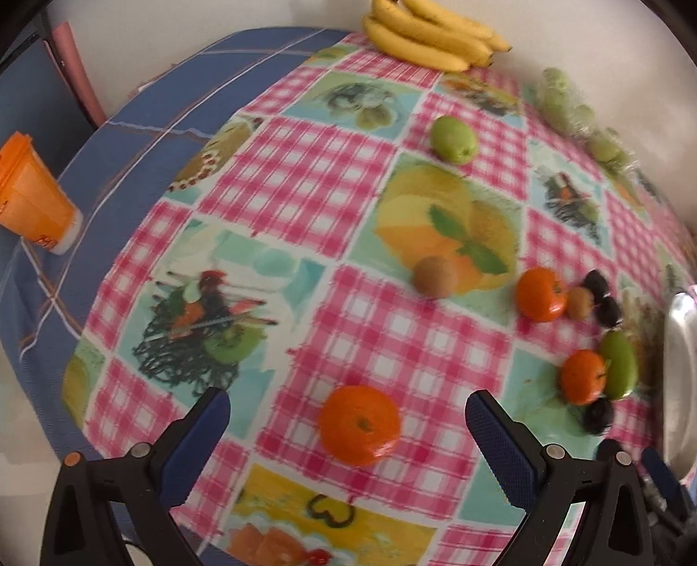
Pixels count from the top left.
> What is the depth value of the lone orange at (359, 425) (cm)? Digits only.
11.1
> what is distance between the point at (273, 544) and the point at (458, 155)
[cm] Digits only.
29.6
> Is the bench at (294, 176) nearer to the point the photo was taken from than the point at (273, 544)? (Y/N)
N.
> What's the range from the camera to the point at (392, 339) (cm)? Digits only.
16.0
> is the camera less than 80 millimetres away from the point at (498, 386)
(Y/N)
N.
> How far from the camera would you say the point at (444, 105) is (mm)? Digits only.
259
